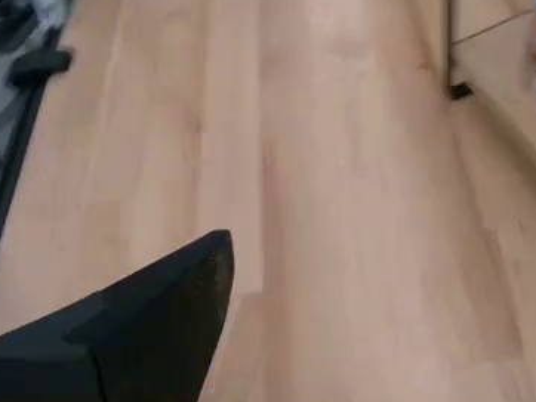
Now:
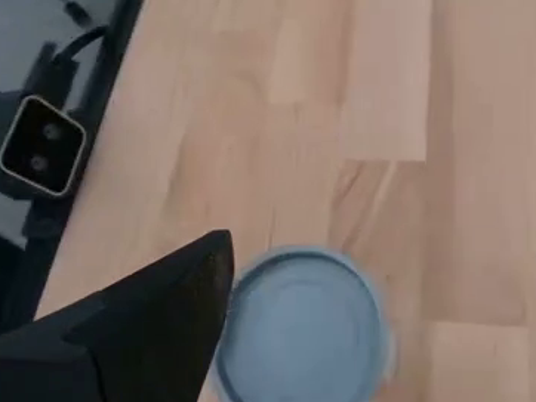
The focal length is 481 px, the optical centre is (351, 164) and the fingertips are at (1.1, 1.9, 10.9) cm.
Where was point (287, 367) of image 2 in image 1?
out of view
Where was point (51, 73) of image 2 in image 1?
out of view
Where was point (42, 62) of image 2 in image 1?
out of view
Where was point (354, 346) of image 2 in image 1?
out of view
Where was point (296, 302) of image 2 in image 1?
out of view
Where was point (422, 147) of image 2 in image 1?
[259, 277]
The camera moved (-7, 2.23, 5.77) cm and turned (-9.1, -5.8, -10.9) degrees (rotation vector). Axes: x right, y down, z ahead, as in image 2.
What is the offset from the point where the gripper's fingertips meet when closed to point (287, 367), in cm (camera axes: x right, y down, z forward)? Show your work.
Same point in image 1: out of view, so can't triangulate
Depth ≈ 16.0 cm
Right of the camera = (x − centre x) × depth ÷ focal length = (287 − 351) × 16.0 ÷ 481 = -2.1 cm
Down from the camera = (y − centre y) × depth ÷ focal length = (367 − 164) × 16.0 ÷ 481 = 6.8 cm
From the fingertips = (right, down, depth) − fingertips = (-2.1, 6.8, 16.0) − (1.1, 1.9, 10.9) = (-3.2, 4.9, 5.1) cm
If I closed now, would that point be between the fingertips? no
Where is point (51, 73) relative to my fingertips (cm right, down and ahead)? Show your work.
Same point in image 1: out of view, so can't triangulate
Depth ≈ 25.5 cm
Right of the camera ≈ -16.1 cm
Down from the camera ≈ -4.9 cm
From the fingertips = (right, down, depth) − fingertips = (-16.1, -4.9, 25.5) − (1.1, 1.9, 10.9) = (-17.2, -6.8, 14.6) cm
If I closed now, would that point be between the fingertips? no
